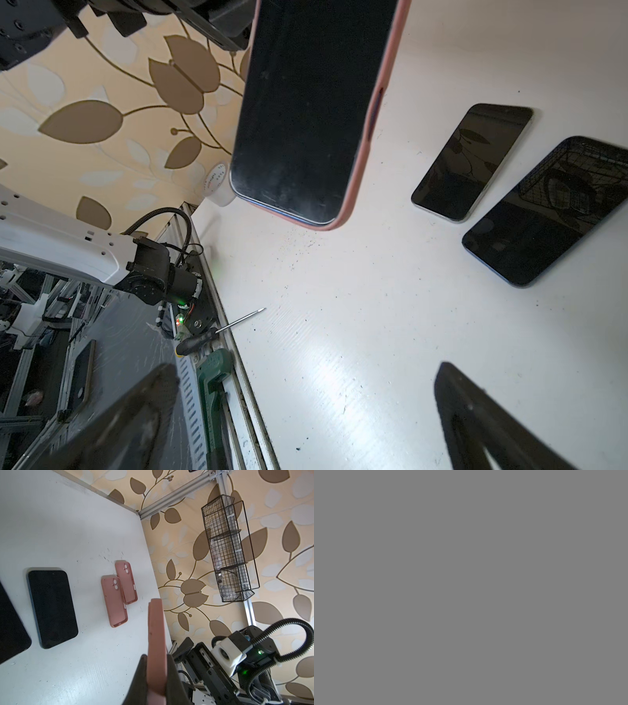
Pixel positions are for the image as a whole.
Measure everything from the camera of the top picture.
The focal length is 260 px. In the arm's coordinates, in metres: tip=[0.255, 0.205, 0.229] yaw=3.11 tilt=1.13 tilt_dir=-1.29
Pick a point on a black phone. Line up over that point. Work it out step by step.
Black phone: pixel (308, 105)
Going straight down, the gripper lands at: (427, 396)
Error right in the image: about 0.021 m, ignoring height (the point only appears left of the landing spot because of the viewpoint)
Error up in the image: about 0.103 m
Image right, in the arm's axes = (cos(yaw), sin(yaw)) = (cos(3.11), sin(3.11)) = (-1.000, 0.032)
Image up, in the arm's axes = (-sin(yaw), cos(yaw)) = (-0.032, -1.000)
Move = error right * image right + error up * image up = 0.021 * (-1.000, 0.032) + 0.103 * (-0.032, -1.000) = (-0.024, -0.102) m
New position = tip + move = (0.255, 0.205) + (-0.024, -0.102) = (0.231, 0.103) m
Distance to move = sqrt((-0.024)^2 + (-0.102)^2) = 0.105 m
Already lined up (within 0.02 m)? 0.105 >= 0.02, so no
